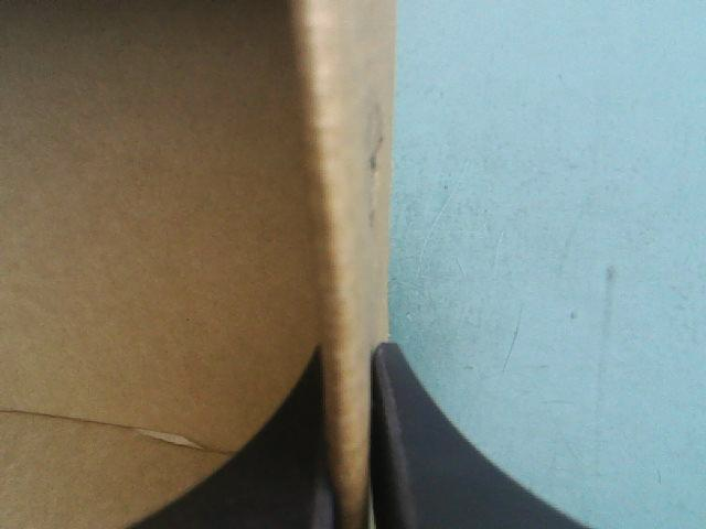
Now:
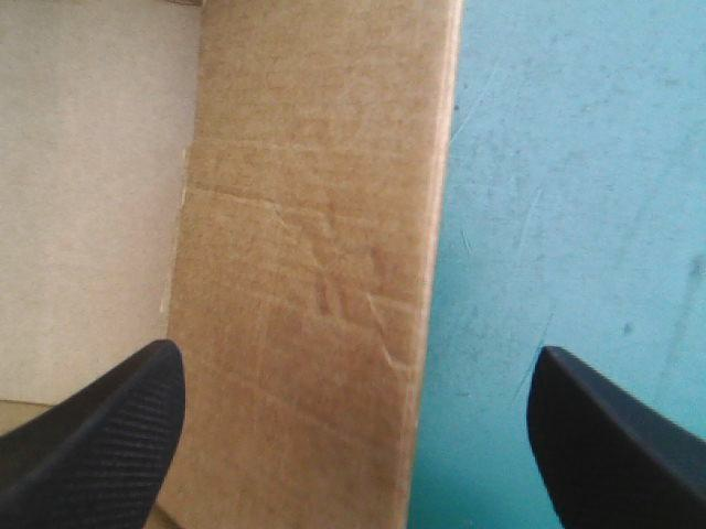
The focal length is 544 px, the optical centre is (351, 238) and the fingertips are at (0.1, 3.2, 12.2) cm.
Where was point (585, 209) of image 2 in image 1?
[532, 242]
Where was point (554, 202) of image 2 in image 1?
[512, 239]
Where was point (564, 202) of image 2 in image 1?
[519, 238]
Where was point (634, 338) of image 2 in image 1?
[578, 322]
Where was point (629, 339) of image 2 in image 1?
[575, 323]
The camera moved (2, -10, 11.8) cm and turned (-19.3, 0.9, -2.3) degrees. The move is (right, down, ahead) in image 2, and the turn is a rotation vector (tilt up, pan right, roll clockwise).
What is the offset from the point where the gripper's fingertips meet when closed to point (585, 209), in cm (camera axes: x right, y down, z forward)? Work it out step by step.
In image 1: (532, 242)
Lens distortion: small
With the camera's turn undone = (532, 242) rotated by (19.3, -0.9, 2.3) degrees = (536, 60)
Shift in y = 60 - 209 = -149 px
Pixels from centre = 60 - 238 = -178 px
Depth = (focal length × move down - pixels from centre × move ahead) / shift = (544 × (-10) - (-178) × 11.8) / (-149) = (-5440 - (-2100.4)) / (-149) = -3339.6 / (-149) = 22.4 cm
Right of the camera = (x - centre x) × depth / focal length = (585 - 351) × 22.4 / 544 = 9.6 cm
Down from the camera = (y - centre y) × depth / focal length = (209 - 238) × 22.4 / 544 = -1.2 cm
Offset = (right, down, depth) - fingertips = (9.6, -1.2, 22.4) - (0.1, 3.2, 12.2) = (9.5, -4.4, 10.2) cm
Would the fingertips close on that exact spot? no
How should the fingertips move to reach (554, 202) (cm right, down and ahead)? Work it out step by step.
In image 1: (512, 239)
Lens distortion: small
With the camera's turn undone = (512, 239) rotated by (19.3, -0.9, 2.3) degrees = (515, 56)
Shift in y = 56 - 202 = -146 px
Pixels from centre = 56 - 238 = -182 px
Depth = (focal length × move down - pixels from centre × move ahead) / shift = (544 × (-10) - (-182) × 11.8) / (-146) = (-5440 - (-2147.6)) / (-146) = -3292.4 / (-146) = 22.6 cm
Right of the camera = (x - centre x) × depth / focal length = (554 - 351) × 22.6 / 544 = 8.4 cm
Down from the camera = (y - centre y) × depth / focal length = (202 - 238) × 22.6 / 544 = -1.5 cm
Offset = (right, down, depth) - fingertips = (8.4, -1.5, 22.6) - (0.1, 3.2, 12.2) = (8.3, -4.7, 10.4) cm
Would the fingertips close on that exact spot? no
